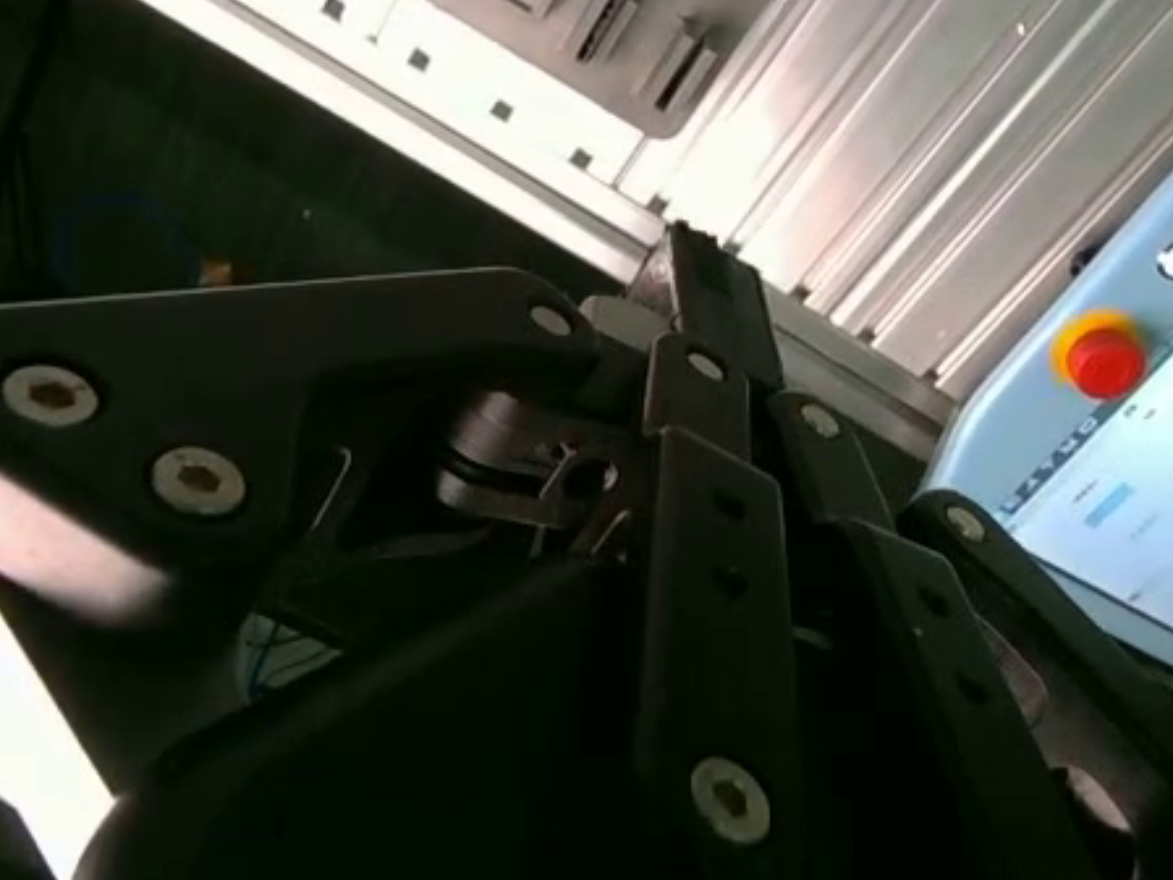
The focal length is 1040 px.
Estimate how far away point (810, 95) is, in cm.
43.4
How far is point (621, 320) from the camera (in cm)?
13.7
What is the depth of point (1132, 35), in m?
0.413
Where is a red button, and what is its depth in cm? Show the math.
Position in the image: (1103, 362)
Opposite edges: (1081, 337), (1133, 389)
Span in the image = √((1133 - 1081)² + (389 - 337)²) = 74 px
Actual span ≈ 3.1 cm
Depth = focal length × actual span / span in the image = 1040 × 3.1 / 74 = 43.6 cm
